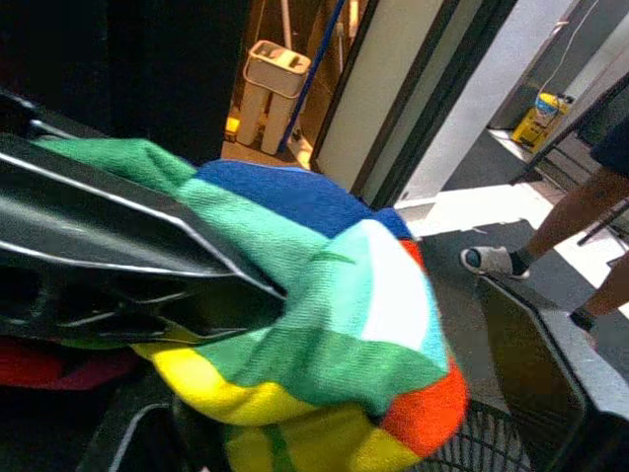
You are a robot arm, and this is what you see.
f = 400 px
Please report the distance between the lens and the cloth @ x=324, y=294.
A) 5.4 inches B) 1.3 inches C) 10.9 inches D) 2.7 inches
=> D) 2.7 inches
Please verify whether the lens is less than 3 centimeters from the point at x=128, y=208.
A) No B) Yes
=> A) No
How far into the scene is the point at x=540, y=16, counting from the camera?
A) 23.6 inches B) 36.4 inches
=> B) 36.4 inches
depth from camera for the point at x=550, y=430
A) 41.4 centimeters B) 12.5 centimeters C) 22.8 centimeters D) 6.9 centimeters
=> D) 6.9 centimeters
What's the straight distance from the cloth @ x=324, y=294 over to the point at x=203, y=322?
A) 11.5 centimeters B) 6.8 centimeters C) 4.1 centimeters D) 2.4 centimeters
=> D) 2.4 centimeters
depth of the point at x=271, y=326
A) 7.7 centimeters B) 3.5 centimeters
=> A) 7.7 centimeters
